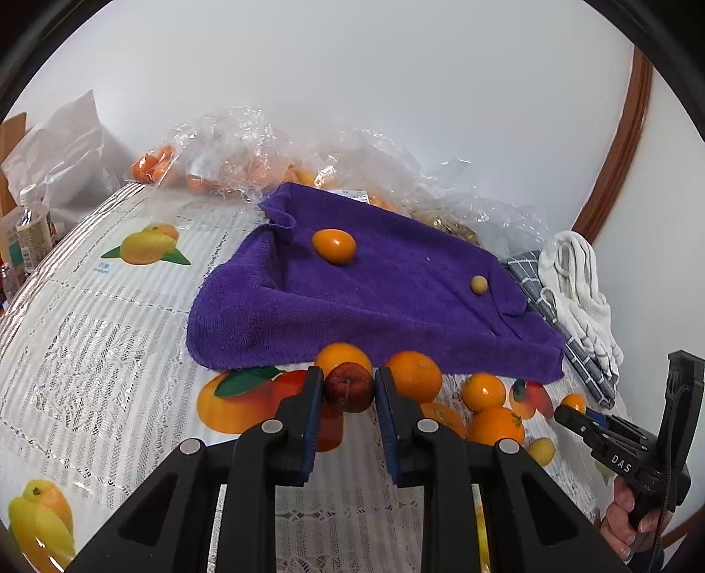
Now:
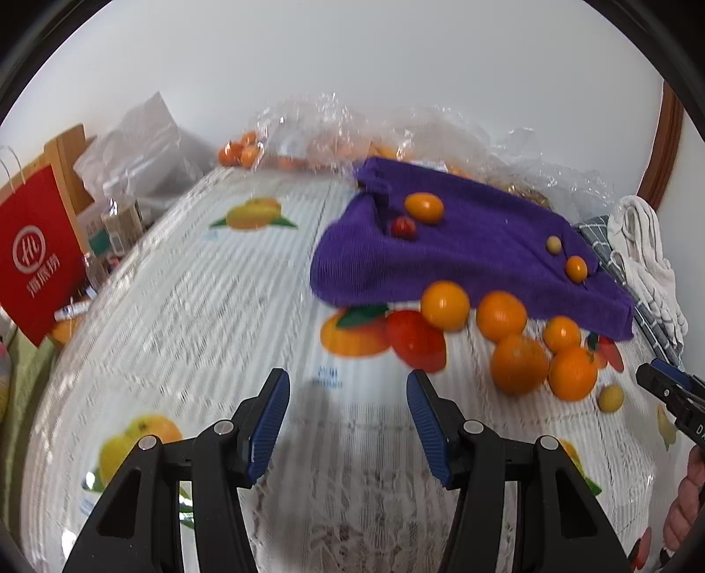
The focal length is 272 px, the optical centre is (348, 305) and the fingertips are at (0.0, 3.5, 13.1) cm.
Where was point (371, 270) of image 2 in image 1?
[255, 327]
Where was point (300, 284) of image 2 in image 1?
[181, 338]
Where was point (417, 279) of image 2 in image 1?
[312, 337]
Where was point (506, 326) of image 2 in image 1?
[415, 392]
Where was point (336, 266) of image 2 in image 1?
[215, 321]
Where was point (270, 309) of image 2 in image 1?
[146, 367]
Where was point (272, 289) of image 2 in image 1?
[151, 342]
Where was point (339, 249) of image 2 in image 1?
[220, 301]
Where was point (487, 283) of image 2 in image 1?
[396, 341]
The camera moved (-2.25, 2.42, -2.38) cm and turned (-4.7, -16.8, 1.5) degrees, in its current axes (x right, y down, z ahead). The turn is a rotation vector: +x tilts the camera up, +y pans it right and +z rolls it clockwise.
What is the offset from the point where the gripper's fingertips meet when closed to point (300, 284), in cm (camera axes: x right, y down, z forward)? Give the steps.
Match in image 1: (181, 338)
Lens distortion: too large to triangulate
Estimated depth ≈ 19.2 cm
Right of the camera = (x − centre x) × depth ÷ focal length = (300 − 348) × 19.2 ÷ 272 = -3.4 cm
Down from the camera = (y − centre y) × depth ÷ focal length = (284 − 305) × 19.2 ÷ 272 = -1.5 cm
Offset = (right, down, depth) − fingertips = (-3.4, -1.5, 19.2) − (0.0, 3.5, 13.1) = (-3.4, -5.0, 6.1) cm
Between the fingers? no
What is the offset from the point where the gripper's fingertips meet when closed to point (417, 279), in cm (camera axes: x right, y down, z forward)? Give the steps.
Match in image 1: (312, 337)
Lens distortion: small
Without the rotation = (312, 337) rotated by (4.7, 16.8, -1.5) degrees = (393, 314)
Shift in y = 314 − 279 = 35 px
Pixels from centre = 314 − 305 = 9 px
Depth = (focal length × move down − pixels from centre × move ahead) ÷ shift = (272 × 2.42 − 9 × (-2.38)) ÷ 35 = (658.24 − (-21.42)) ÷ 35 = 679.66 ÷ 35 = 19.4 cm
Right of the camera ≈ 5.1 cm
Down from the camera ≈ -1.9 cm
Offset = (right, down, depth) − fingertips = (5.1, -1.9, 19.4) − (0.0, 3.5, 13.1) = (5.1, -5.4, 6.3) cm
Between the fingers? no
